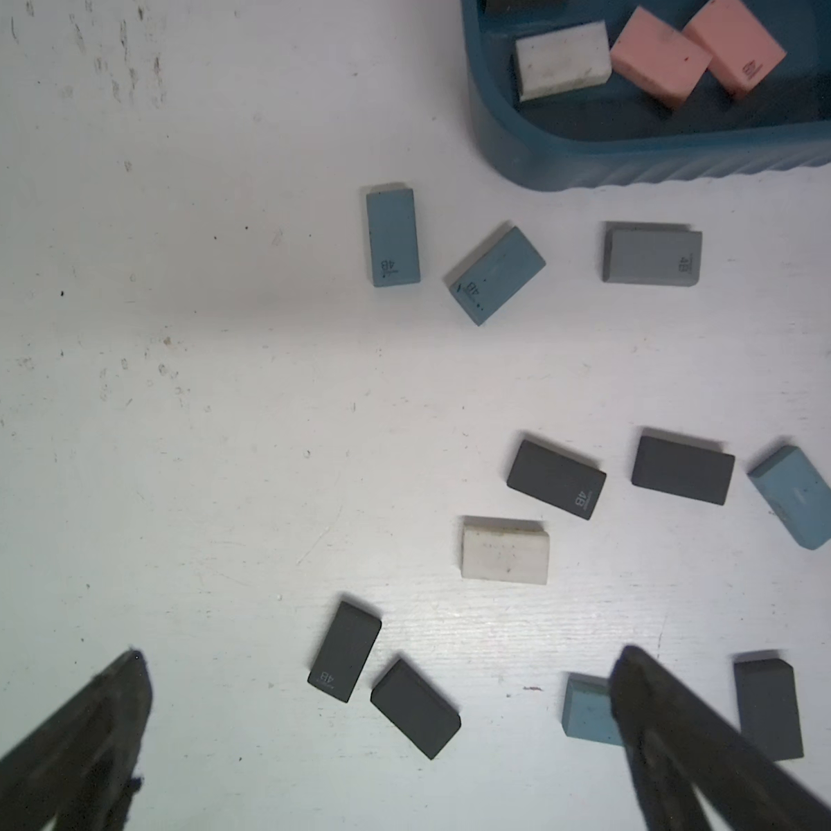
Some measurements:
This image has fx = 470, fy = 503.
Along the gripper's pointing direction, how far is the fingertip plane from the black eraser at <678, 469> (inches)? Answer: 5.4 inches in the pointing direction.
Which direction along each gripper axis, and how far, to get the fingertips on the off-white eraser at <563, 61> (inches)? Answer: I'd say 3.5 inches right, 5.0 inches up and 8.5 inches forward.
How far does the hand have to reach forward to get level with the dark eraser at <355, 627> (inches)? Answer: About 4.4 inches along the axis.
